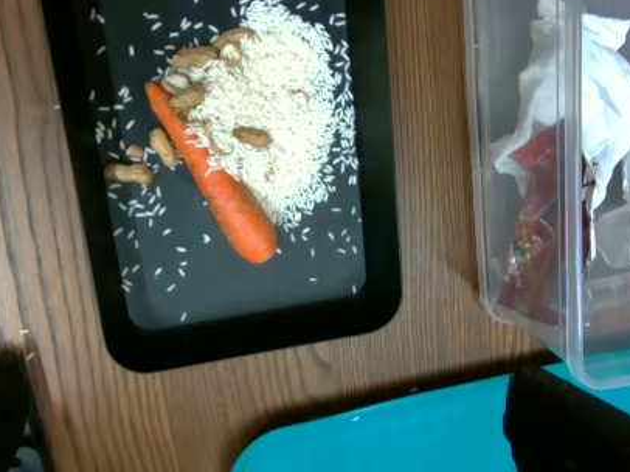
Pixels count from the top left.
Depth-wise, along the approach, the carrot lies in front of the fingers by 0.21 metres.
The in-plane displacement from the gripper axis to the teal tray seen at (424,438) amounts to 0.12 metres to the right and 0.26 metres down.
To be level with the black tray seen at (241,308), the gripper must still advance 0.21 metres.
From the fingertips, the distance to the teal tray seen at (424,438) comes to 0.35 metres.
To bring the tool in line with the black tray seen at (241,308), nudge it left.
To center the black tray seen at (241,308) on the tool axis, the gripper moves 0.02 metres to the left and 0.14 metres down.
